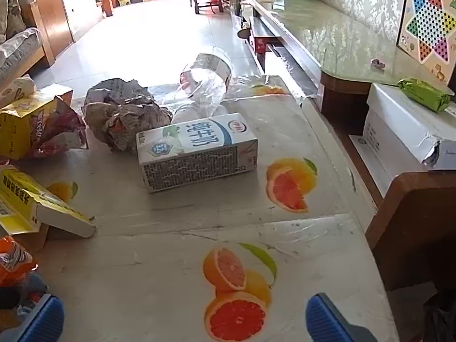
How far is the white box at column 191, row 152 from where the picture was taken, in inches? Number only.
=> 10.1
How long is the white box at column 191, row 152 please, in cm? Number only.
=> 10.8
